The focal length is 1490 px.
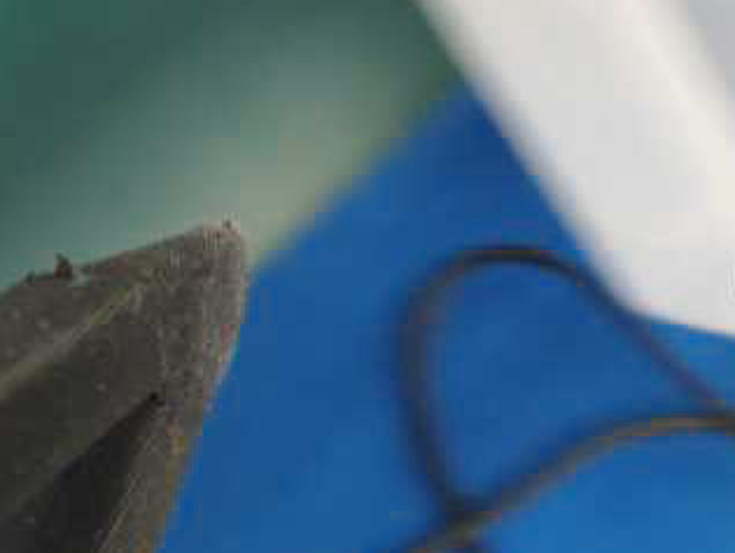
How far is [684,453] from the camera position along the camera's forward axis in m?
0.32

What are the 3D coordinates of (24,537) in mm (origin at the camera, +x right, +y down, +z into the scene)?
(-31, 23, 136)

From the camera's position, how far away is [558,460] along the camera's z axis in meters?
0.32

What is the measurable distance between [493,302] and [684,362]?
0.05 meters

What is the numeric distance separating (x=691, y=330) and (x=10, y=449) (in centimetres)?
24.7

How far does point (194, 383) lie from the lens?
0.15 m

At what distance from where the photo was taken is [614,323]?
1.108 feet

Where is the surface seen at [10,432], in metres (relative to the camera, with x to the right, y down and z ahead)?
(-0.026, 0.011, 0.109)

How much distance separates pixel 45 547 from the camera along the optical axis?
13.6cm

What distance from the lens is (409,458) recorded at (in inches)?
12.87

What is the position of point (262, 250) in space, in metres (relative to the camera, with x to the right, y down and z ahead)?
(-0.024, -0.006, 0.349)

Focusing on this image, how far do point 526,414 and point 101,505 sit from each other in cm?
20.0

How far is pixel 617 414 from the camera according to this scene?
326 millimetres

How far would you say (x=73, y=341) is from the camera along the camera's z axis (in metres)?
0.12

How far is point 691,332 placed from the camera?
0.34 metres
